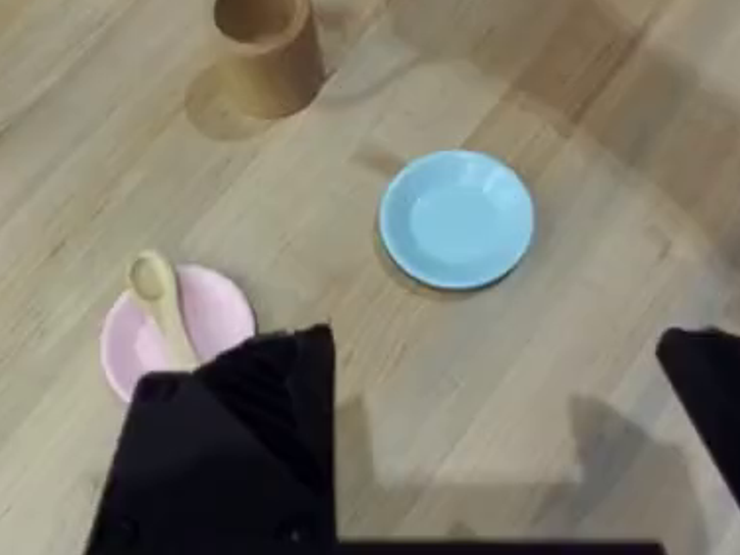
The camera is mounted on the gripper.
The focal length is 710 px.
Estimate the camera's range to the pink plate at (220, 314). Report lengths in millimeters. Roughly is fine.
365 mm

What's the depth of point (197, 218) in this frame? Report lengths in millimeters. Roughly is fine.
394 mm

What's the camera's distance to point (693, 132)? Report lengths in millimeters. Roughly is fine.
399 mm

What's the distance to point (205, 295) from the camera position? Report lengths in millimeters. Roughly is fine.
369 mm

Roughly how far is point (366, 408) from the pink plate at (220, 314) in the actual scene? Report lengths in millimeters. Roughly is fine.
89 mm

how far between point (693, 132) and point (197, 218)
Report lengths in millimeters. Roughly is fine.
276 mm

Estimate depth: point (366, 408). Report lengths in millimeters. Roughly is fine.
352 mm

